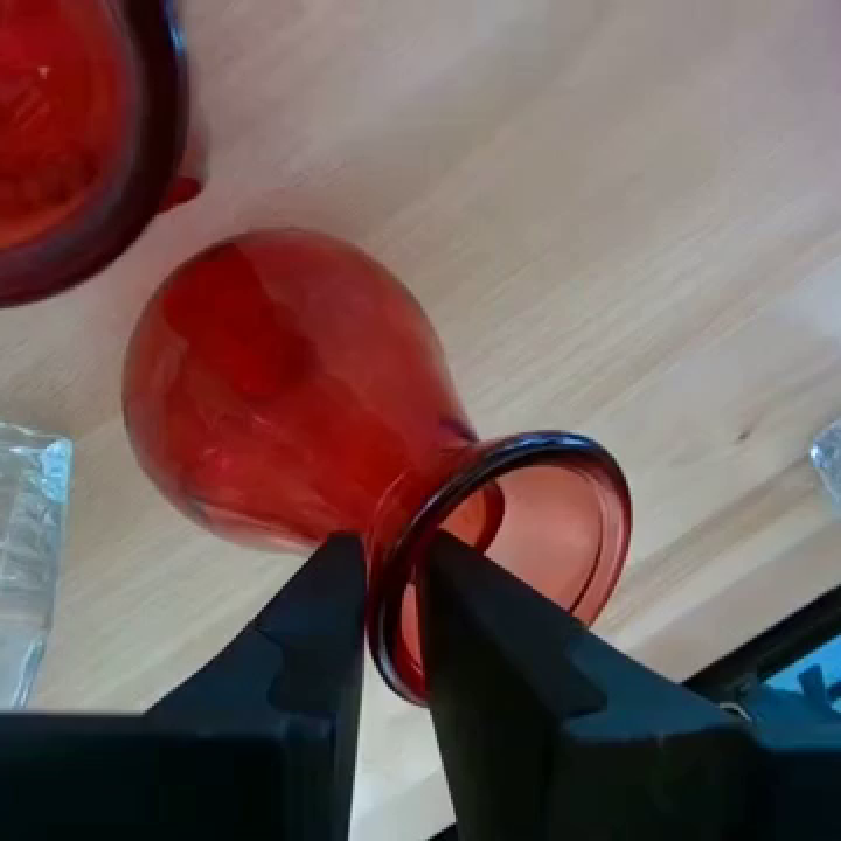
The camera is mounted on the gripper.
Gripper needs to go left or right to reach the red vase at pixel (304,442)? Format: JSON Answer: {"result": "left"}
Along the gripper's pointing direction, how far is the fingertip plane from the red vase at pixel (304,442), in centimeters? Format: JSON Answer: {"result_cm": 1.5}
